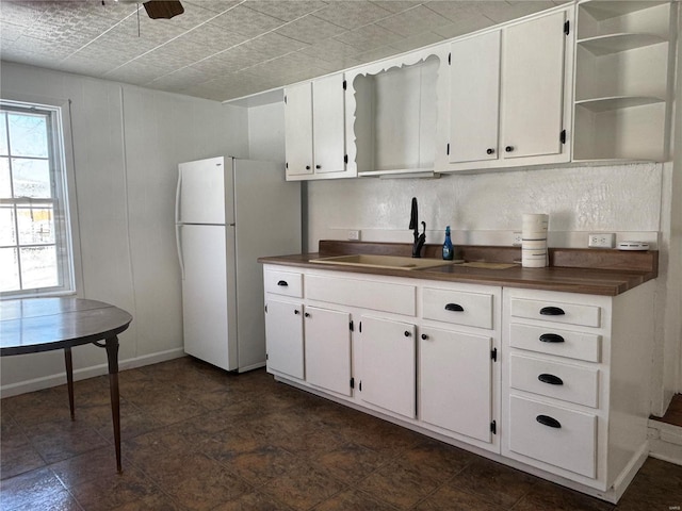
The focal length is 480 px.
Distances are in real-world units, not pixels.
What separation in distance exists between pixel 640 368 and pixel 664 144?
3.49 feet

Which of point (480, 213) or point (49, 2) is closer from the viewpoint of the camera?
point (49, 2)

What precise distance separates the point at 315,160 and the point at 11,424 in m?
2.55

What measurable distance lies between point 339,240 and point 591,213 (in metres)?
1.85

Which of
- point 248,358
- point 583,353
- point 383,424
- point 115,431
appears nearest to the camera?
point 583,353

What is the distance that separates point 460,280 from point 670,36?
1.49m

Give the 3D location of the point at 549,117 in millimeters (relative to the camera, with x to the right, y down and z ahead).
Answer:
(1021, -677, 2365)

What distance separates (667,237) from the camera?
2.33 metres

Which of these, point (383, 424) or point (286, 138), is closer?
point (383, 424)

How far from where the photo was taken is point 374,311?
2.74 meters

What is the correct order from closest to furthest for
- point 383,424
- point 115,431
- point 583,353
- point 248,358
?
point 583,353 < point 115,431 < point 383,424 < point 248,358

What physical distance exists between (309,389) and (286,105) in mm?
2114

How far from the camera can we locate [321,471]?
2.32 m

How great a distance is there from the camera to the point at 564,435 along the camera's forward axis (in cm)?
204

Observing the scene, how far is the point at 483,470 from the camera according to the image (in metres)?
2.29

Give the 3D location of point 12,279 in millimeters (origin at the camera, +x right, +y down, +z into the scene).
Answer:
(-2288, 167, 3357)

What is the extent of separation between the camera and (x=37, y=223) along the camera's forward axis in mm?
3453

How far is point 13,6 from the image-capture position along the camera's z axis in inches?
91.4

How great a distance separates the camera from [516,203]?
281 centimetres

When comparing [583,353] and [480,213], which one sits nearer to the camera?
[583,353]

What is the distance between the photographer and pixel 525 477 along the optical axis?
2.22 m

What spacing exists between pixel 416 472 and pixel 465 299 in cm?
85

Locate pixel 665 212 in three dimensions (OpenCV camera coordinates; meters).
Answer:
(1.57, -0.21, 2.33)
